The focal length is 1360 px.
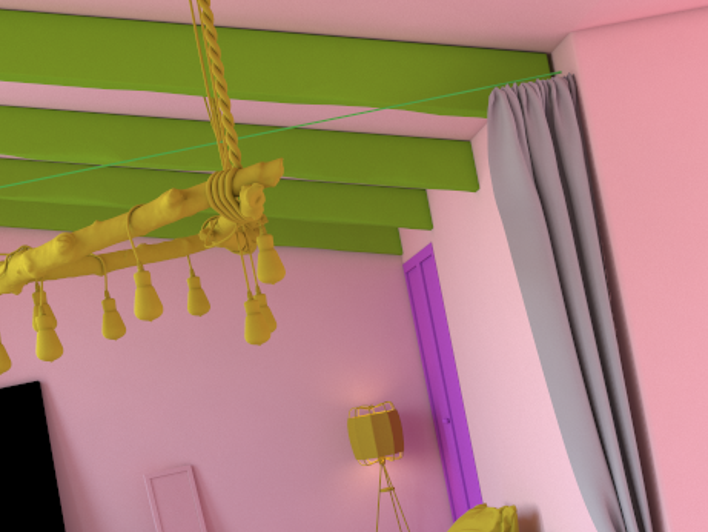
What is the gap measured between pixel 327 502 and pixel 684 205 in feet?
20.8

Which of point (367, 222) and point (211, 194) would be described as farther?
point (367, 222)

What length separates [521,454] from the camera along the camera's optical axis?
807cm

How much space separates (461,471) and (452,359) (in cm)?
111

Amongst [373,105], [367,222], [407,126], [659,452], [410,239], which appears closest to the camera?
[659,452]

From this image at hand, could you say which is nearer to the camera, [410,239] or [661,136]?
[661,136]

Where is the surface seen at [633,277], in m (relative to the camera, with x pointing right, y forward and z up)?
(1.12, 5.51, -0.05)

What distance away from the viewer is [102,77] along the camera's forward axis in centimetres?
574

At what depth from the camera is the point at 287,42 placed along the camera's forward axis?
582 cm

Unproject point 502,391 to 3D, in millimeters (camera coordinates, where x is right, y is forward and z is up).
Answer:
(905, 8275, -762)

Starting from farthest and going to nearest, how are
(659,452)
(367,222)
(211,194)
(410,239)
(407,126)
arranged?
(410,239) > (367,222) > (407,126) > (659,452) > (211,194)

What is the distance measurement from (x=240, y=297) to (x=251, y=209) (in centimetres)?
684

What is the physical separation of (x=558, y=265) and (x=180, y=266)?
620cm

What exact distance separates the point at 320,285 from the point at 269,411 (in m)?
1.14

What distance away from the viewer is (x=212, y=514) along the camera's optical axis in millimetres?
11195

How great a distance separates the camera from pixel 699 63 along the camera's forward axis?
562 cm

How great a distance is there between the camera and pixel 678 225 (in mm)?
5551

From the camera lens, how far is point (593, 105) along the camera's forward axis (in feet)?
18.3

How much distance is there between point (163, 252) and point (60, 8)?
1086mm

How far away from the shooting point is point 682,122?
5.59 m

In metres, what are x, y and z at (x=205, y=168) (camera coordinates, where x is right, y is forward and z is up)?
(-0.84, 7.76, 0.55)

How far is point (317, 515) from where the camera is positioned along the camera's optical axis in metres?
11.3

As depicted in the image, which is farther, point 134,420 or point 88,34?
point 134,420
